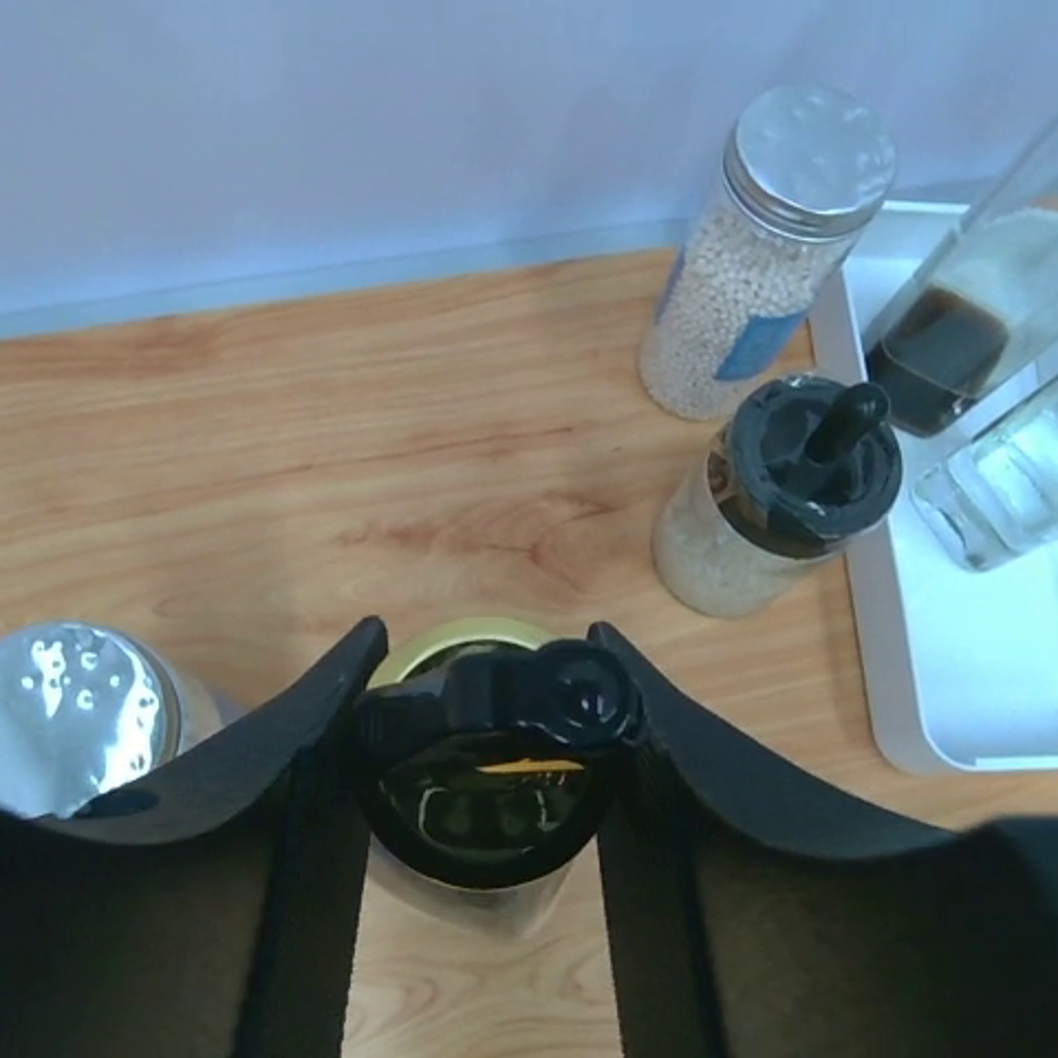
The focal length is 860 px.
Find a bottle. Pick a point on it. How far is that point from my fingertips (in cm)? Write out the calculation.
Where the fingertips would meet: at (484, 654), depth ≈ 14.9 cm
Bottle: at (812, 159), depth ≈ 28.8 cm
Forward = object depth - fingertip depth = 28.8 - 14.9 = 13.9 cm
Right of the fingertips ≈ 11.0 cm
Down from the fingertips ≈ -14.7 cm
Total distance = √(forward² + right² + down²) = √(13.9² + 11.0² + (-14.7)²) = 23.0 cm
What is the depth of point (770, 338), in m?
0.349
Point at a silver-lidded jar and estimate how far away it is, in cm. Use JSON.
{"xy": [67, 710], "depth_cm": 21.4}
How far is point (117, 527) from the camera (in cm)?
38.6
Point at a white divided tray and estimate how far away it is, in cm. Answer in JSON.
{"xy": [1037, 662], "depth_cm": 38.7}
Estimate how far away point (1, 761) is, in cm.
20.9
